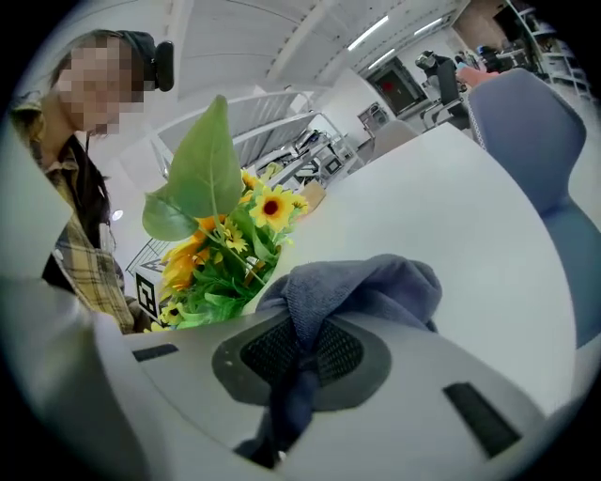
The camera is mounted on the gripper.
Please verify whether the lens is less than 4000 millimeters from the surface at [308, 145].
Yep.

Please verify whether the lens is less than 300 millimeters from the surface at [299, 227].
Nope.

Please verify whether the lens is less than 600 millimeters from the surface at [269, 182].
Nope.

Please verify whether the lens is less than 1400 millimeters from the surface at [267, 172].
Yep.

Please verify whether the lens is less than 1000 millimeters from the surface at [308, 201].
Yep.

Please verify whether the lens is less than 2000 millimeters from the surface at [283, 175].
Yep.

